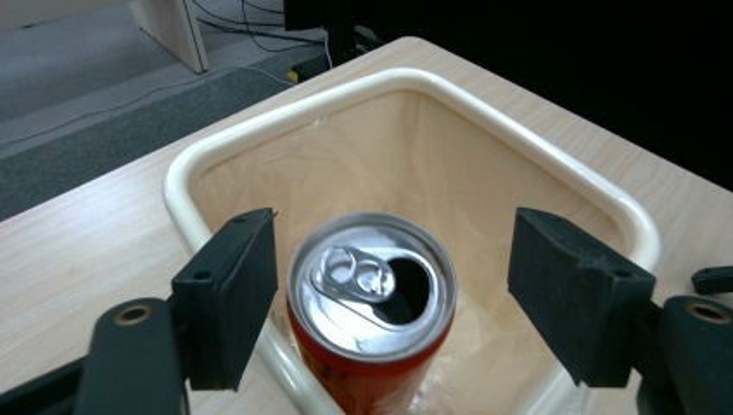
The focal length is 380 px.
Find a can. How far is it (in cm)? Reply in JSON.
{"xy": [372, 289], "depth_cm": 12.0}
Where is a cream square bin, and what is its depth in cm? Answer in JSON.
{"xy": [389, 144], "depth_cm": 23.5}
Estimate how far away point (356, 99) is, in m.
0.200
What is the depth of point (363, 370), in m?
0.107
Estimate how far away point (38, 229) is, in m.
0.299
